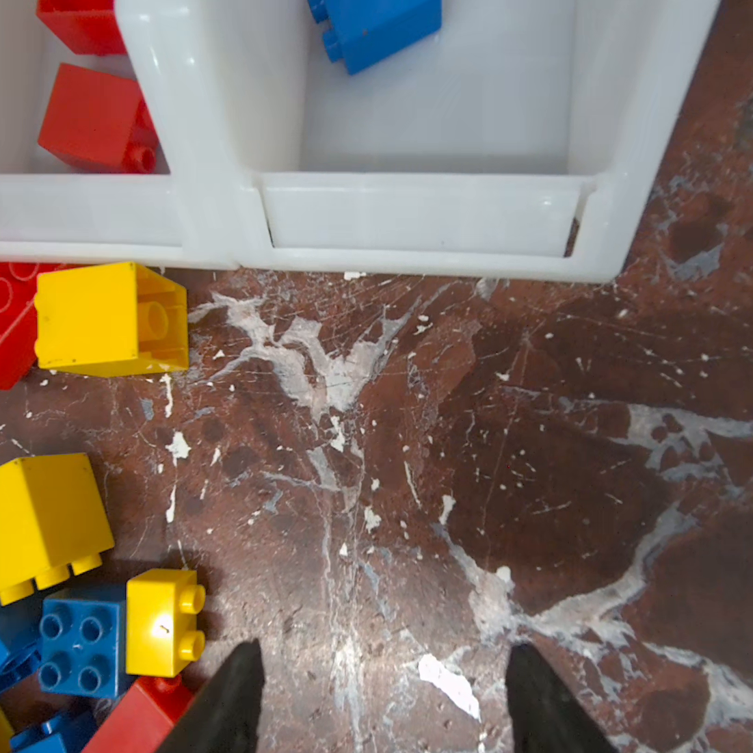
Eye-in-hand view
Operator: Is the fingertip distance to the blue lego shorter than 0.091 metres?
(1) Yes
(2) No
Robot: (2) No
